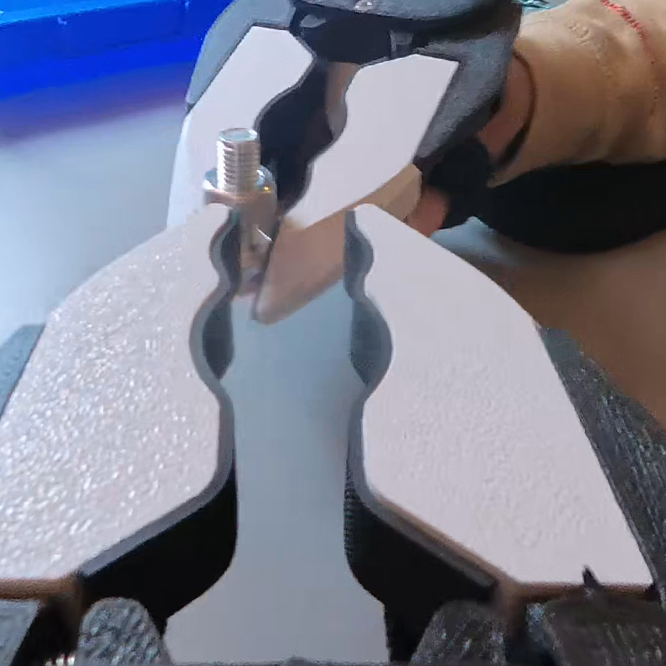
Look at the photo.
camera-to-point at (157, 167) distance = 339 mm
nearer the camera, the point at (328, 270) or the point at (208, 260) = the point at (208, 260)
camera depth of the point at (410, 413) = 84 mm
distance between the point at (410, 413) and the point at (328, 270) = 90 mm
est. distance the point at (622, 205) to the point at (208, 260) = 295 mm
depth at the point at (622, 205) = 345 mm
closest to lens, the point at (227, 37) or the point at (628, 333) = the point at (227, 37)
